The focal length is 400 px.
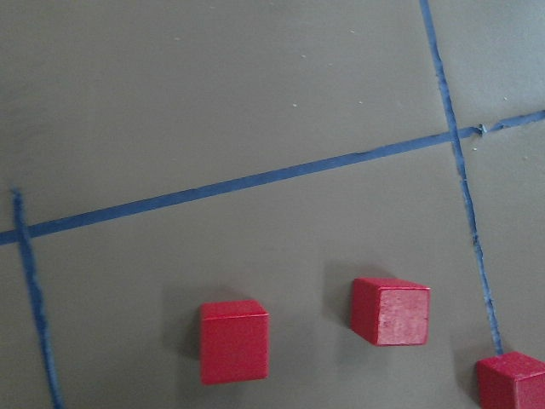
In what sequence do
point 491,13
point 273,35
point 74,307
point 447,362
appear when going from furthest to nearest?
point 491,13, point 447,362, point 273,35, point 74,307

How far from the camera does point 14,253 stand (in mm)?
310

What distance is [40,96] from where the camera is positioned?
318 mm

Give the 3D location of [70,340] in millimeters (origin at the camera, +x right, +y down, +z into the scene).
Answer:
(-163, 107, 317)

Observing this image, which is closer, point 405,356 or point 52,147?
point 52,147

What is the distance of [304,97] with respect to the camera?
14.51 inches

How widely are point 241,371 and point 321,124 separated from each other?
8.83 inches

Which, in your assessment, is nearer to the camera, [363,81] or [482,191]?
[363,81]

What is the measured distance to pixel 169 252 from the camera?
1.104 ft

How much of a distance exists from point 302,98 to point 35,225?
0.824 ft

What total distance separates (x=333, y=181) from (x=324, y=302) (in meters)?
0.113

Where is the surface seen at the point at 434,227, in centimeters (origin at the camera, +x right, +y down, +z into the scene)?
(16.1, 2.1, 39.5)

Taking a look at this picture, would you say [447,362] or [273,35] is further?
[447,362]

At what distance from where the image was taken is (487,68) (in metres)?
0.416

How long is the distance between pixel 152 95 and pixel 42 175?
109 millimetres

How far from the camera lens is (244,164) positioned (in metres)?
0.354

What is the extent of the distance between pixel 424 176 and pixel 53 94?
342 millimetres

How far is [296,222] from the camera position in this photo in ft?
1.190

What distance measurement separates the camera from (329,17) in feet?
1.237

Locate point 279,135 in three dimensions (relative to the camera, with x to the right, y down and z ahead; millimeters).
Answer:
(6, -66, 362)

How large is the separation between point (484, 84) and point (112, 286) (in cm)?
41.3

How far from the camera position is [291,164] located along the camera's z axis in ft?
1.193

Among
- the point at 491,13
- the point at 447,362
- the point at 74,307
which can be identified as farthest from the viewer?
the point at 491,13
